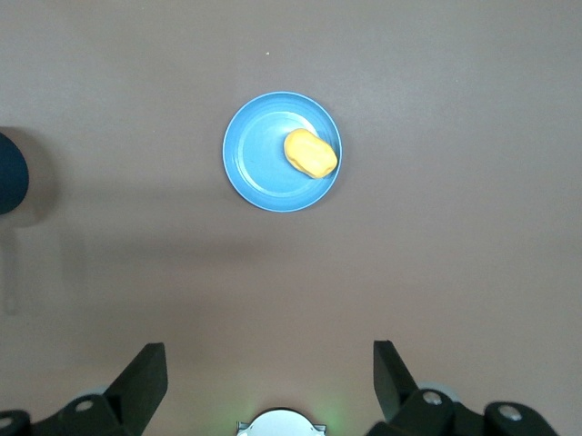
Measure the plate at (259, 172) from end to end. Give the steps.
Actual span ≈ 19.9 cm
Endpoints: (282, 92), (282, 212)
Span in pixels = 212 - 92 = 120 px
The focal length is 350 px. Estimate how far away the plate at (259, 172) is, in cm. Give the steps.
Distance from the camera = focal length · actual span / span in pixels = 350 · 19.9 / 120 = 58.0 cm
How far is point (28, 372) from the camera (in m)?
0.698
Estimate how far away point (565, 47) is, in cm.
56.1
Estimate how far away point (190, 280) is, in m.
0.657
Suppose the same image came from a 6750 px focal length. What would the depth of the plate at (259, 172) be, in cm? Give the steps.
Distance from the camera = focal length · actual span / span in pixels = 6750 · 19.9 / 120 = 1119.4 cm
